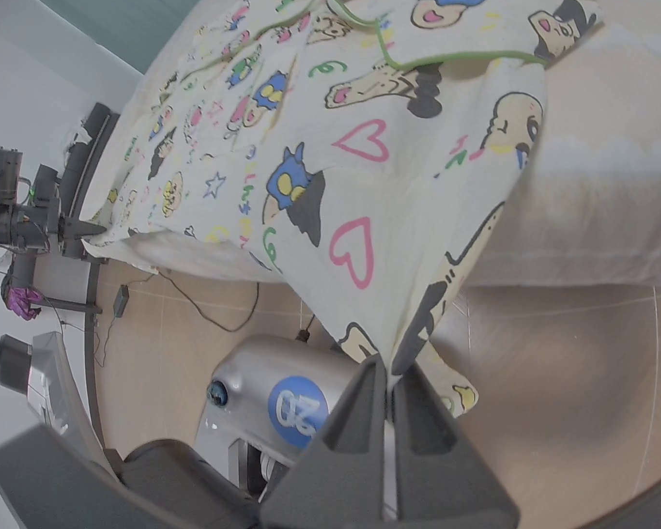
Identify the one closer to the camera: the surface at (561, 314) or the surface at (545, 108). surface at (545, 108)
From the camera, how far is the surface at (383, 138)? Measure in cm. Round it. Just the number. 10
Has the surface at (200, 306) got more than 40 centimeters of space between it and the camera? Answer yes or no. yes
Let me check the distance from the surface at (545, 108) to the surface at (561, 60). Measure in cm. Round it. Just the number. 3
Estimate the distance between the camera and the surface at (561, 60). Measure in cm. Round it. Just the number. 6
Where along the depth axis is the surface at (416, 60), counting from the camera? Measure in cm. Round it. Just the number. 8
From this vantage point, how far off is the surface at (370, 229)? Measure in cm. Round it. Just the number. 9
